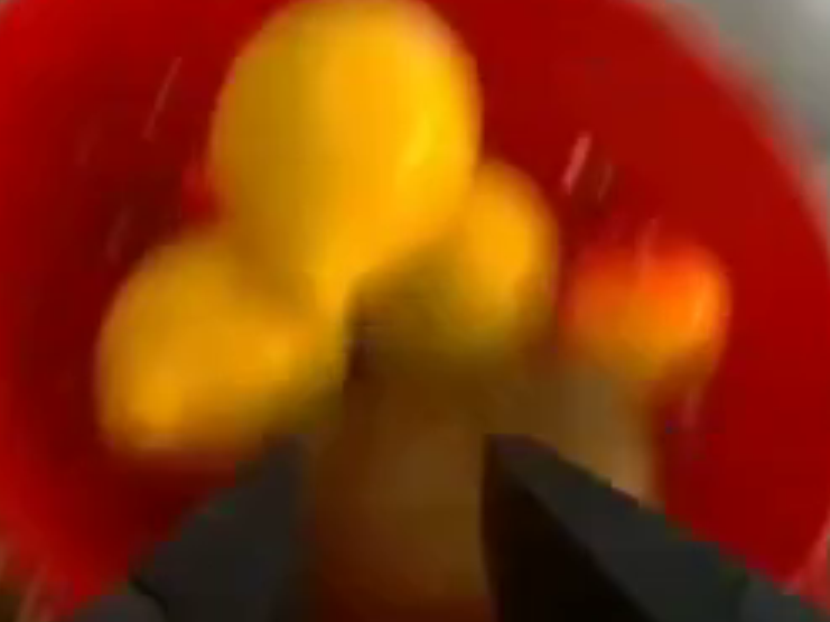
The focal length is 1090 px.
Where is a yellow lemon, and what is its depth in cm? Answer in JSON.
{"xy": [344, 132], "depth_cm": 16.2}
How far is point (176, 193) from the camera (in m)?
0.22
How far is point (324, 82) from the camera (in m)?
0.16
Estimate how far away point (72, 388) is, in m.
0.19
